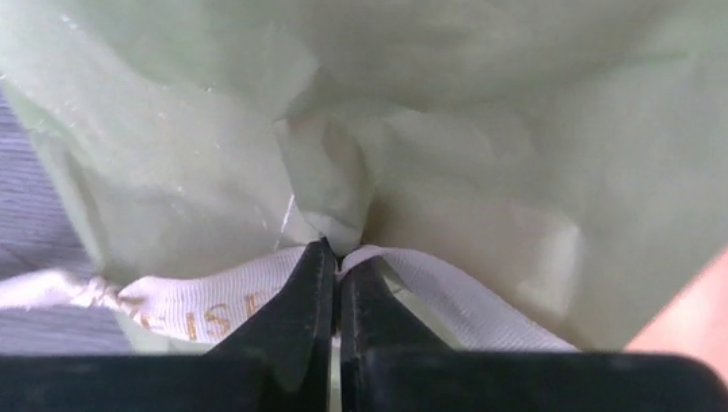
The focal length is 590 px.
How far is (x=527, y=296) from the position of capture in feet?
0.57

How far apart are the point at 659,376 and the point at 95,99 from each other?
0.16m

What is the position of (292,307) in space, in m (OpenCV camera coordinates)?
(-0.012, 0.017, 0.100)

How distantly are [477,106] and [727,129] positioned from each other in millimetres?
67

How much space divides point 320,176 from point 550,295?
0.08 meters

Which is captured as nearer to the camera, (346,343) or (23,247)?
(346,343)

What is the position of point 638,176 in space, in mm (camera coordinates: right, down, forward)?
(75, -8, 162)

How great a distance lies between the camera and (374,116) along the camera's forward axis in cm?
16.2

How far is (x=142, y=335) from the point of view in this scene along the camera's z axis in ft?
0.60

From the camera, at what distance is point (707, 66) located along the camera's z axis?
156mm

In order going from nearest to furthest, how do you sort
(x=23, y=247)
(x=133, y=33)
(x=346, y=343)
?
1. (x=346, y=343)
2. (x=133, y=33)
3. (x=23, y=247)

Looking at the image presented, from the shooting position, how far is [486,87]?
0.16m

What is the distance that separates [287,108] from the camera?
0.16 m

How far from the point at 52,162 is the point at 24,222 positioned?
0.02 metres

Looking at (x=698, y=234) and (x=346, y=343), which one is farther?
(x=698, y=234)

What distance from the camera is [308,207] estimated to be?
0.16 metres

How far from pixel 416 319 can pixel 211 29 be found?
4.01 inches

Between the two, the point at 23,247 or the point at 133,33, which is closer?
the point at 133,33

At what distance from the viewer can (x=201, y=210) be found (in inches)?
6.55

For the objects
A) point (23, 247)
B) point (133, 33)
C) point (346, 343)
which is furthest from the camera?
point (23, 247)

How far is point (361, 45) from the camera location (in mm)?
155

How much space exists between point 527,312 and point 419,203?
47 millimetres

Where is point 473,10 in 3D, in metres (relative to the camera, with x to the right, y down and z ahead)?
(0.028, -0.051, 0.150)
